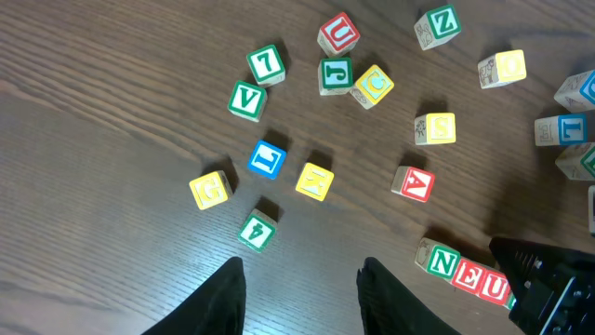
(1) If you cropped rows off the bottom of the photo one at a time, which of the yellow cube at (314, 180) or the red-faced cube at (337, 33) would disappear first?
Solution: the yellow cube
(2) Pulling a blind down over this picture from the top, which disappears first: the red-faced cube at (337, 33) or the yellow cube at (314, 180)?
Solution: the red-faced cube
